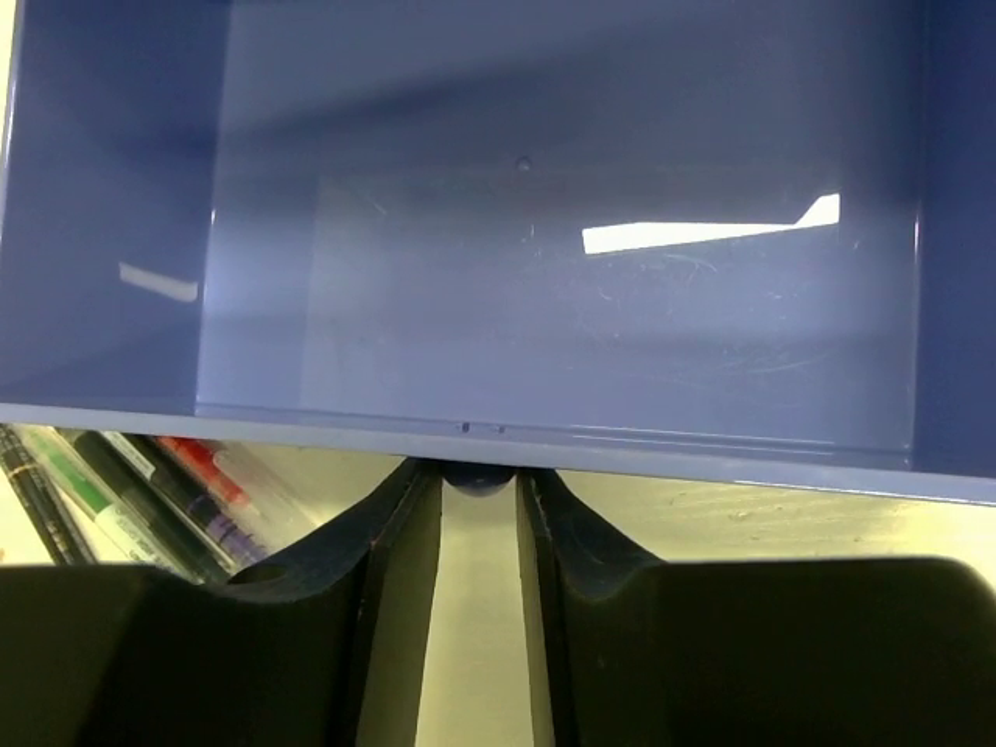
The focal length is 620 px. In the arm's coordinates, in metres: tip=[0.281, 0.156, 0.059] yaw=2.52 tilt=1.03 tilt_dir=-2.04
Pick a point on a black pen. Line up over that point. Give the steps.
Black pen: at (56, 529)
Spot straight below the gripper: (479, 457)
Gap right in the image ~ -0.165 m
Gap up in the image ~ -0.024 m
Image right, in the arm's axes = (cos(yaw), sin(yaw)) = (cos(2.52), sin(2.52)) = (-0.813, 0.582)
Image up, in the arm's axes = (-sin(yaw), cos(yaw)) = (-0.582, -0.813)
Move = gap right * image right + gap up * image up = -0.165 * (-0.813, 0.582) + (-0.024) * (-0.582, -0.813) = (0.148, -0.077) m
Target = tip + move = (0.281, 0.156) + (0.148, -0.077) = (0.429, 0.079) m
Length of the move = sqrt(0.148**2 + (-0.077)**2) = 0.167 m
Lined up to begin with (within 0.02 m)? 0.167 >= 0.02, so no
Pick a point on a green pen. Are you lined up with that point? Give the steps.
Green pen: at (115, 520)
Spot straight below the gripper: (479, 457)
Gap right in the image ~ -0.140 m
Gap up in the image ~ -0.021 m
Image right, in the arm's axes = (cos(yaw), sin(yaw)) = (cos(2.52), sin(2.52)) = (-0.813, 0.582)
Image up, in the arm's axes = (-sin(yaw), cos(yaw)) = (-0.582, -0.813)
Move = gap right * image right + gap up * image up = -0.140 * (-0.813, 0.582) + (-0.021) * (-0.582, -0.813) = (0.126, -0.064) m
Target = tip + move = (0.281, 0.156) + (0.126, -0.064) = (0.407, 0.092) m
Length of the move = sqrt(0.126**2 + (-0.064)**2) = 0.141 m
Lined up (within 0.02 m)? 0.141 >= 0.02, so no
